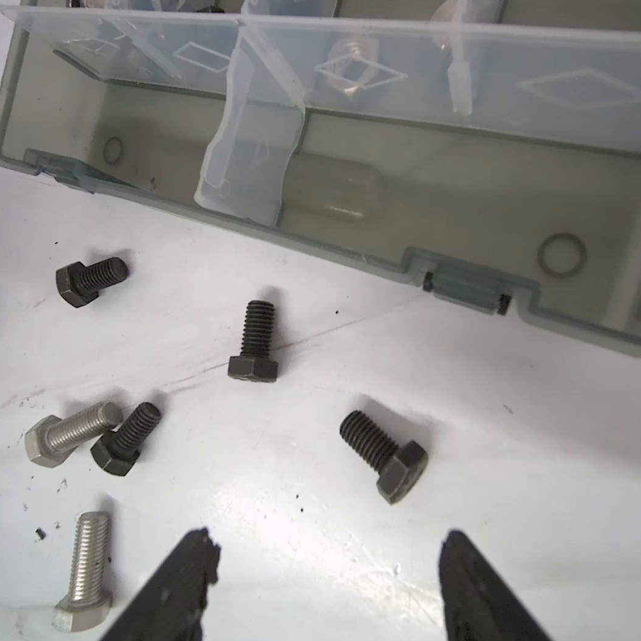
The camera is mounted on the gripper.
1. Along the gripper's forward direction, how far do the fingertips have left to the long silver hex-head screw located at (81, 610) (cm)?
Still 6.3 cm.
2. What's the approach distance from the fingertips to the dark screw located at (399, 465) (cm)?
The dark screw located at (399, 465): 4.9 cm.
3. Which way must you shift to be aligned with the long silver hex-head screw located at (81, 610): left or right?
Left, I think.
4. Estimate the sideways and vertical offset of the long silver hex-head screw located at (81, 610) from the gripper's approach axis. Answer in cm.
The gripper should go 12.0 cm left and 13.0 cm down.
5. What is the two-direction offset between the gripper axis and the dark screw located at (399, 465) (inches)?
To line the gripper up with the dark screw located at (399, 465) in its own frame, it should move 1.2 in right and 1.0 in down.
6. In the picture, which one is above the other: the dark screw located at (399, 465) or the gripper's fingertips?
In the picture, the dark screw located at (399, 465) is above the gripper's fingertips.
